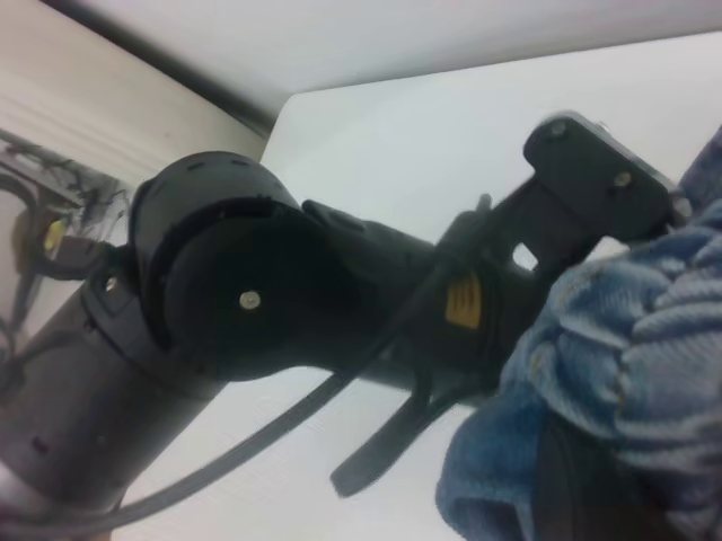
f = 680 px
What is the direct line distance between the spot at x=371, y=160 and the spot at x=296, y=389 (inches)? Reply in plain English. 9.7 inches or so.
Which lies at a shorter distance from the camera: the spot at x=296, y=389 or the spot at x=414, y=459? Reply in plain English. The spot at x=414, y=459 is in front.
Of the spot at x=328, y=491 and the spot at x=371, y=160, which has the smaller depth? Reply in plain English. The spot at x=328, y=491 is closer.
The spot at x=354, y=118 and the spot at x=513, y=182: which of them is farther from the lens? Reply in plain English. the spot at x=354, y=118
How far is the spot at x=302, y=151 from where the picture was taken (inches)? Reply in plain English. 33.9 inches or so.
